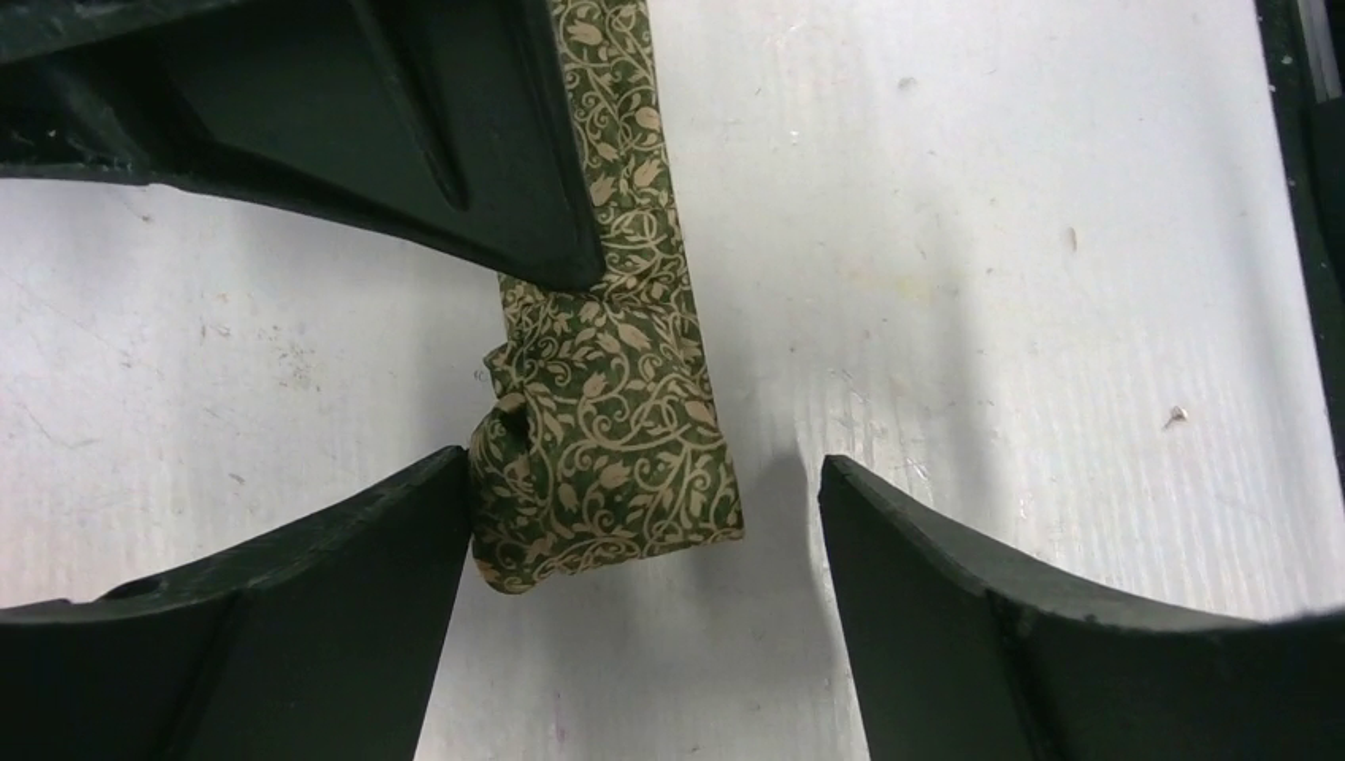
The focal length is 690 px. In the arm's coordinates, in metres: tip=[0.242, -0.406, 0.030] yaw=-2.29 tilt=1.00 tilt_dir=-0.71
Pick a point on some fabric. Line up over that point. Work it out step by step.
Fabric: at (605, 476)
Spot straight below the gripper: (645, 467)
Offset right in the image ≈ -0.006 m
Offset up in the image ≈ -0.002 m
Image right, in the arm's axes = (cos(yaw), sin(yaw)) = (cos(-2.29), sin(-2.29)) = (-0.659, -0.752)
Image up, in the arm's axes = (-sin(yaw), cos(yaw)) = (0.752, -0.659)
Move = offset right × image right + offset up × image up = -0.006 × (-0.659, -0.752) + (-0.002) × (0.752, -0.659) = (0.002, 0.006) m
Target = tip + move = (0.242, -0.406) + (0.002, 0.006) = (0.244, -0.400) m
Length of the move = √(0.002² + 0.006²) = 0.006 m
Lined up to begin with (within 0.02 m)? 0.006 < 0.02, so yes
